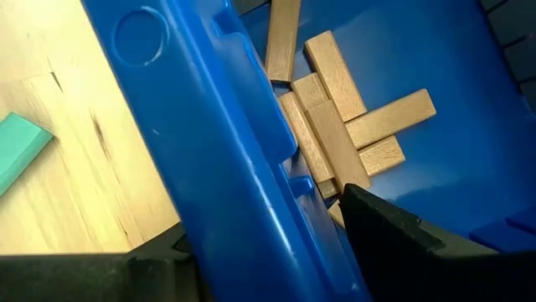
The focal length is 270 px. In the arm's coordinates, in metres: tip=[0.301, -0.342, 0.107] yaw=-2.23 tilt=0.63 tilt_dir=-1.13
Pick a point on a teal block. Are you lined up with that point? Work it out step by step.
Teal block: at (25, 138)
Spot straight below the gripper: (235, 202)
Gap right in the image ≈ -0.143 m
Gap up in the image ≈ 0.041 m
Image right, in the arm's axes = (cos(yaw), sin(yaw)) = (cos(-2.23), sin(-2.23)) = (-0.612, -0.790)
Image up, in the arm's axes = (-sin(yaw), cos(yaw)) = (0.790, -0.612)
Move = gap right × image right + gap up × image up = -0.143 × (-0.612, -0.790) + 0.041 × (0.790, -0.612) = (0.120, 0.088) m
Goal = tip + move = (0.301, -0.342) + (0.120, 0.088) = (0.421, -0.254) m
Distance to move = √(0.120² + 0.088²) = 0.149 m
Lined up (within 0.02 m)? 0.149 ≥ 0.02, so no
